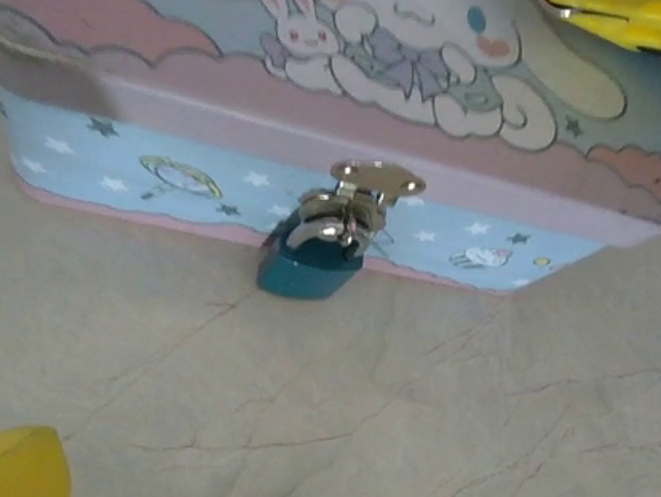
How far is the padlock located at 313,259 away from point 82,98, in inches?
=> 2.8 in
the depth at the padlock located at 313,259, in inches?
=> 6.7 in
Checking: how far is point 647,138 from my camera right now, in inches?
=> 6.4 in
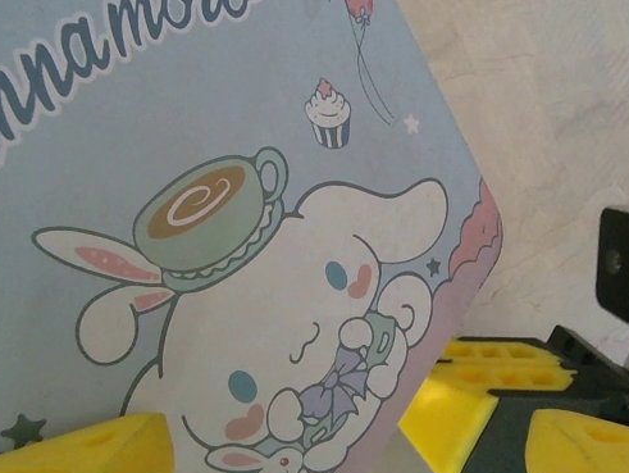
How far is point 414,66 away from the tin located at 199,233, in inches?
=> 3.2 in
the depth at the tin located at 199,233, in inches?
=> 3.9 in
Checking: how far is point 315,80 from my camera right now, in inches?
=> 4.7 in
